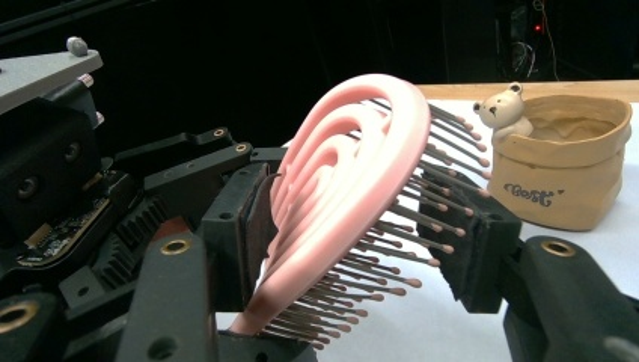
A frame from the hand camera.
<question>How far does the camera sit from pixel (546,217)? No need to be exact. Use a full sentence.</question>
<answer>By my estimate, pixel (546,217) is 0.2 m from the camera.</answer>
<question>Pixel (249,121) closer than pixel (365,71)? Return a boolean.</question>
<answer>True</answer>
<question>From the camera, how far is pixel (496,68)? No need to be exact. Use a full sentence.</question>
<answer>The camera sees pixel (496,68) at a depth of 1.5 m.</answer>
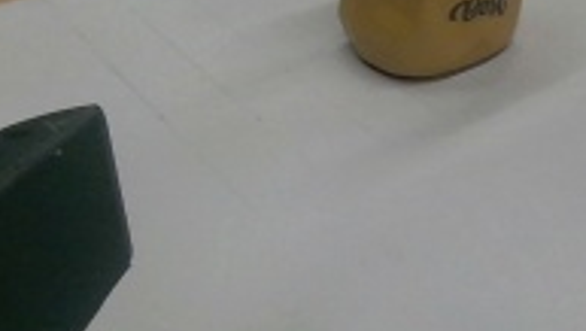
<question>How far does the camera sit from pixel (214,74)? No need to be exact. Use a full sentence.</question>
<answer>By my estimate, pixel (214,74) is 0.3 m from the camera.</answer>
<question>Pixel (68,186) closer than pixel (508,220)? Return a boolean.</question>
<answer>True</answer>
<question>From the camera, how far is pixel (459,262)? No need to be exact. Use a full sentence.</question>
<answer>The camera sees pixel (459,262) at a depth of 0.2 m.</answer>
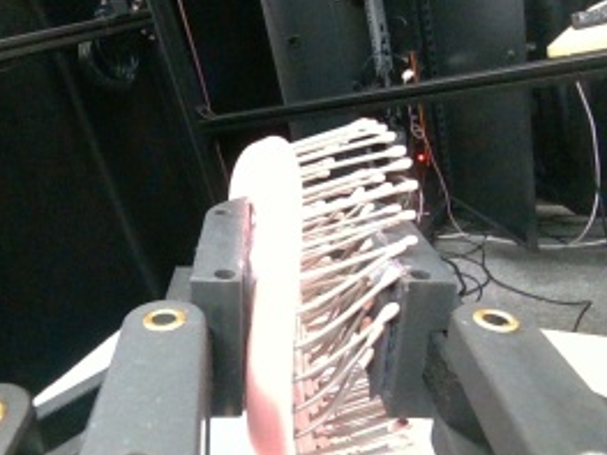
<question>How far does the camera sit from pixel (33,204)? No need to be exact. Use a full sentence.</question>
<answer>By my estimate, pixel (33,204) is 1.1 m from the camera.</answer>
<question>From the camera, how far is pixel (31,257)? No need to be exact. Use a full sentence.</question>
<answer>The camera sees pixel (31,257) at a depth of 1.1 m.</answer>
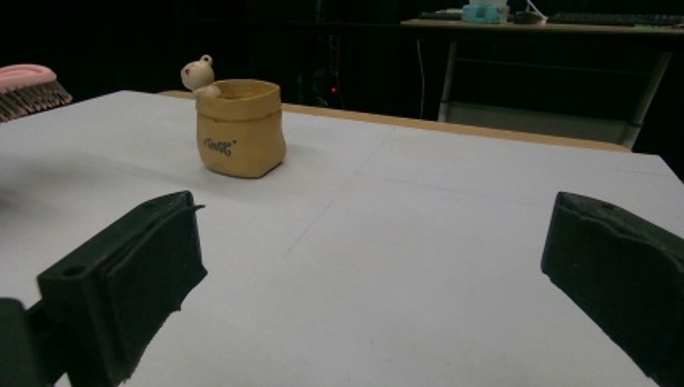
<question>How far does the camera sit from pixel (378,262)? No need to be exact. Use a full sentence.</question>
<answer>By my estimate, pixel (378,262) is 0.2 m from the camera.</answer>
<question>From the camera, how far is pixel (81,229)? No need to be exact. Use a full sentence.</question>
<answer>The camera sees pixel (81,229) at a depth of 0.3 m.</answer>
